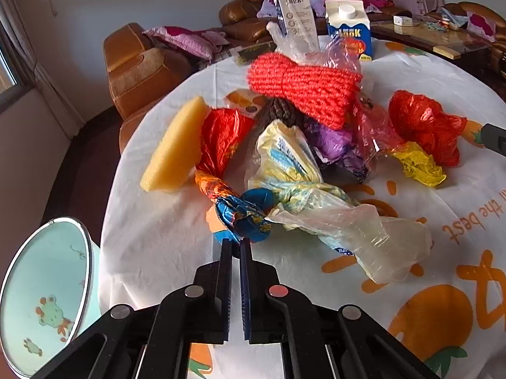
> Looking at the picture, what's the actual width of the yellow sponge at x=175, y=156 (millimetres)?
35
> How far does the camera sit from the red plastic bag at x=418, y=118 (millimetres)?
141
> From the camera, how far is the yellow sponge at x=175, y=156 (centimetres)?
17.7
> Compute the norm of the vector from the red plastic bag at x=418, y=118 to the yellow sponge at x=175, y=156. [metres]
0.198
